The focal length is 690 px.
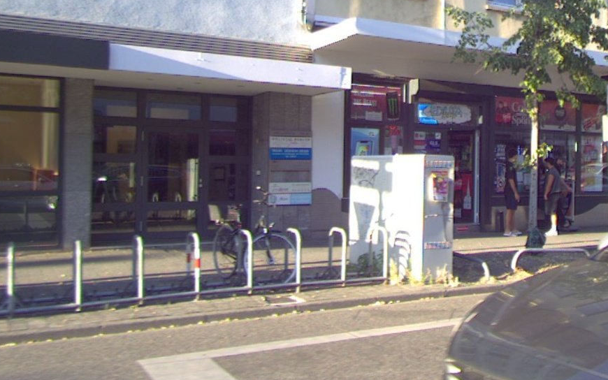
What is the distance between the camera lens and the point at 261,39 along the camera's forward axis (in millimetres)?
13051

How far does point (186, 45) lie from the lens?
12.5m

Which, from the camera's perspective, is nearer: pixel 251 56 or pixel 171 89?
pixel 251 56

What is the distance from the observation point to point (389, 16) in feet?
46.8

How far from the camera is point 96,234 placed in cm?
1300

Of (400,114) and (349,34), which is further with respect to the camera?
(400,114)

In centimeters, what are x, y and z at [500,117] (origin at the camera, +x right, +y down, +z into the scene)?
(460, -164, 1554)

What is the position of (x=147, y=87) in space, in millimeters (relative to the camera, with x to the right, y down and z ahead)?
(-2858, -1839, 13249)

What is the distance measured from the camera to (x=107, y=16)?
12.0 m

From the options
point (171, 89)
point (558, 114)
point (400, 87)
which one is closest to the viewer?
point (171, 89)

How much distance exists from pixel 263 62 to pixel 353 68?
118 inches

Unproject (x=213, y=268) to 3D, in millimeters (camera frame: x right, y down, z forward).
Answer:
(-1175, 1004, 9604)

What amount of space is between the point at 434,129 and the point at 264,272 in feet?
22.8

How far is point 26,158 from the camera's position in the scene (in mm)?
16228

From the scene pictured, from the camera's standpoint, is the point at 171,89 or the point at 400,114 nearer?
the point at 171,89

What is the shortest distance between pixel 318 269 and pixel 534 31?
5.41 m

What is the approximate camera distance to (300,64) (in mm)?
11795

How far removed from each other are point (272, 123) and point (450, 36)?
3.73m

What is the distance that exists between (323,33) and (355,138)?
2324mm

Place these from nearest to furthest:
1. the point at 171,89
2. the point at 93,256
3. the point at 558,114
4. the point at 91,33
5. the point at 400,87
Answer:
the point at 93,256 < the point at 91,33 < the point at 171,89 < the point at 400,87 < the point at 558,114

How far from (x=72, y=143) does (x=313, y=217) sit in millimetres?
4527

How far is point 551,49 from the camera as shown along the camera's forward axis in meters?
9.74

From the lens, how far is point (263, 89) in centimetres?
1322
